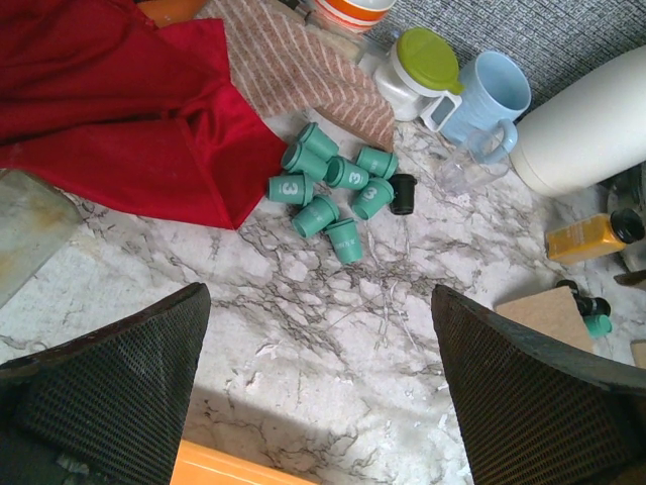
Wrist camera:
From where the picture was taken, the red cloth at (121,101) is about 14.0 inches away.
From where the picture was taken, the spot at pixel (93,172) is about 12.1 inches away.
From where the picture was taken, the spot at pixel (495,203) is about 21.5 inches away.
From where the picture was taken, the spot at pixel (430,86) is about 17.9 inches away.
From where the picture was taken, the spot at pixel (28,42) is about 13.4 inches away.
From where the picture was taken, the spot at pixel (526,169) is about 22.3 inches away.
